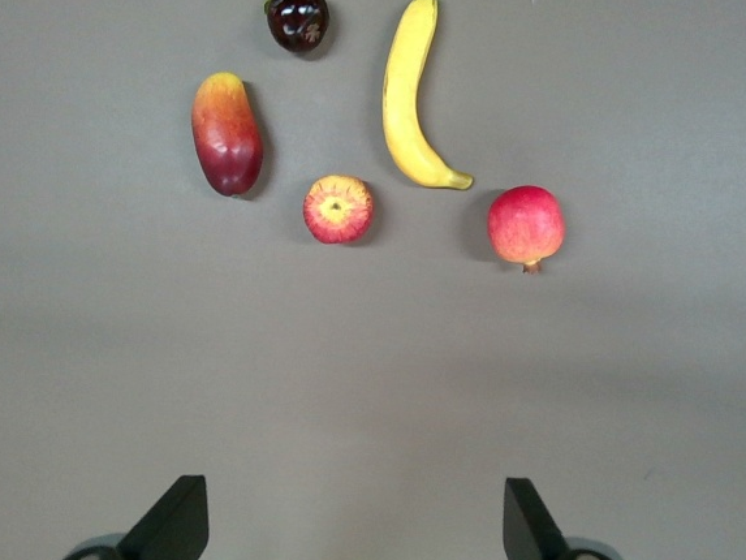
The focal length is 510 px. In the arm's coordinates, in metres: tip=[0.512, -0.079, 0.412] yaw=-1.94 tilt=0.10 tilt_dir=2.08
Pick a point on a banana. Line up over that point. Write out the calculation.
Banana: at (415, 158)
Going straight down, the gripper lands at: (401, 307)
Offset right in the image ~ 0.019 m
Offset up in the image ~ 0.159 m
Image right, in the arm's axes = (cos(yaw), sin(yaw)) = (cos(-1.94), sin(-1.94)) = (-0.361, -0.933)
Image up, in the arm's axes = (-sin(yaw), cos(yaw)) = (0.933, -0.361)
Move = offset right * image right + offset up * image up = 0.019 * (-0.361, -0.933) + 0.159 * (0.933, -0.361) = (0.141, -0.075) m
Goal = tip + move = (0.512, -0.079) + (0.141, -0.075) = (0.653, -0.154) m
Distance to move = sqrt(0.141**2 + (-0.075)**2) = 0.160 m
Lined up before moving (within 0.02 m)? 0.160 >= 0.02, so no
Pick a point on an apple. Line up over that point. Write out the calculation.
Apple: at (337, 209)
Going straight down, the gripper lands at: (401, 307)
Offset right in the image ~ -0.058 m
Offset up in the image ~ 0.109 m
Image right, in the arm's axes = (cos(yaw), sin(yaw)) = (cos(-1.94), sin(-1.94)) = (-0.361, -0.933)
Image up, in the arm's axes = (-sin(yaw), cos(yaw)) = (0.933, -0.361)
Move = offset right * image right + offset up * image up = -0.058 * (-0.361, -0.933) + 0.109 * (0.933, -0.361) = (0.123, 0.015) m
Goal = tip + move = (0.512, -0.079) + (0.123, 0.015) = (0.635, -0.064) m
Distance to move = sqrt(0.123**2 + 0.015**2) = 0.124 m
Lined up before moving (within 0.02 m)? 0.124 >= 0.02, so no
